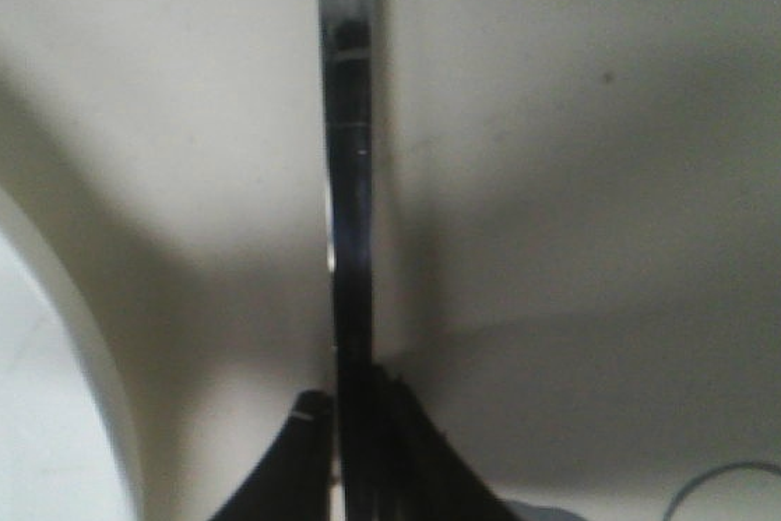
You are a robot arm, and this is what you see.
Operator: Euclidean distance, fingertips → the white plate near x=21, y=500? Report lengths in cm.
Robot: 7.5
